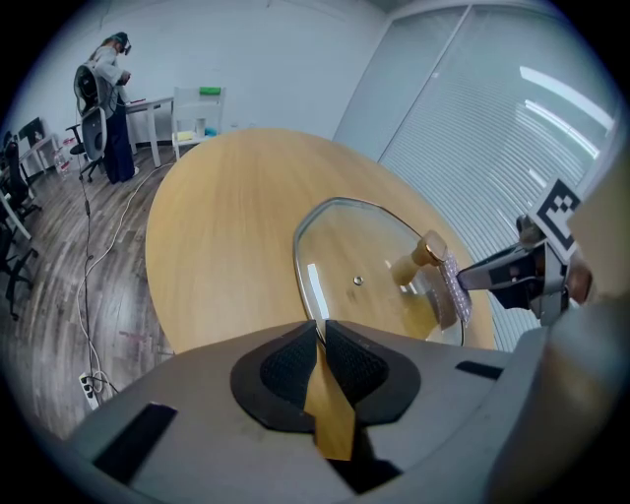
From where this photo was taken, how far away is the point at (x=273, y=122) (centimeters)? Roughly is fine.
155 centimeters.
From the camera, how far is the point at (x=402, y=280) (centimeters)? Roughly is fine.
19 centimeters.
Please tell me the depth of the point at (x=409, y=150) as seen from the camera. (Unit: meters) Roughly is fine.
0.78 meters.
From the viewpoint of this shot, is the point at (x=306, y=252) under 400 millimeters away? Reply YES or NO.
YES.
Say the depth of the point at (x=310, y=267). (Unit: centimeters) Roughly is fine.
15 centimeters.
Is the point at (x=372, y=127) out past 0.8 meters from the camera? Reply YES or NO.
YES.
